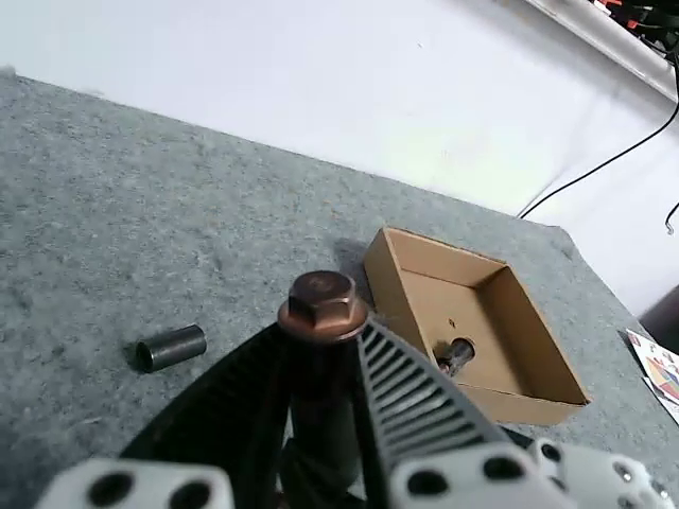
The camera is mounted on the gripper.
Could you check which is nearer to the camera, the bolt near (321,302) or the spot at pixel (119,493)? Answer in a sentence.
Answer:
Of the bolt near (321,302) and the spot at pixel (119,493), the camera is closer to the spot at pixel (119,493).
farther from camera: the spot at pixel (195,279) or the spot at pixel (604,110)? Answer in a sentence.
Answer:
Out of the spot at pixel (195,279) and the spot at pixel (604,110), the one further from the camera is the spot at pixel (604,110).
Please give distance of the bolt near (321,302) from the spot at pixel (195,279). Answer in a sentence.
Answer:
The segment joining the bolt near (321,302) and the spot at pixel (195,279) has a length of 231 mm.
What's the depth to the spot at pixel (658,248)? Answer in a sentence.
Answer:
Seen from the camera, the spot at pixel (658,248) lies at a depth of 903 mm.
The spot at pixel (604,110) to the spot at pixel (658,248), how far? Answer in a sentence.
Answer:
The segment joining the spot at pixel (604,110) and the spot at pixel (658,248) has a length of 412 mm.
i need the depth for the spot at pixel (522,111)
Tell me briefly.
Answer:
The depth of the spot at pixel (522,111) is 589 mm.
